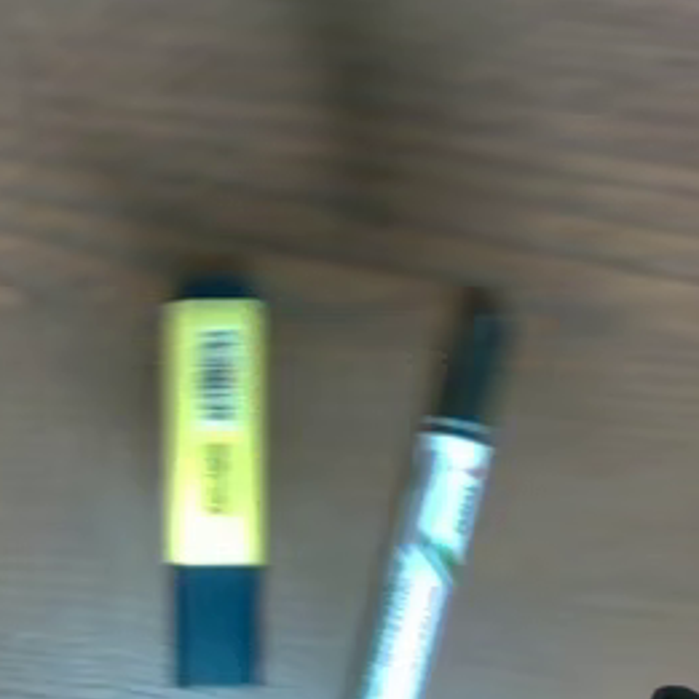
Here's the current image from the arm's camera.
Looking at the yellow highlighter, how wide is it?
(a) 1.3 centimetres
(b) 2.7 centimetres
(b) 2.7 centimetres
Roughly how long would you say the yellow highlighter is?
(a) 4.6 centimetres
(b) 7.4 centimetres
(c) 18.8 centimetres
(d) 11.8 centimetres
(d) 11.8 centimetres
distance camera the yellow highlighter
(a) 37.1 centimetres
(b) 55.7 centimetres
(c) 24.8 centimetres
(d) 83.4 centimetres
(c) 24.8 centimetres
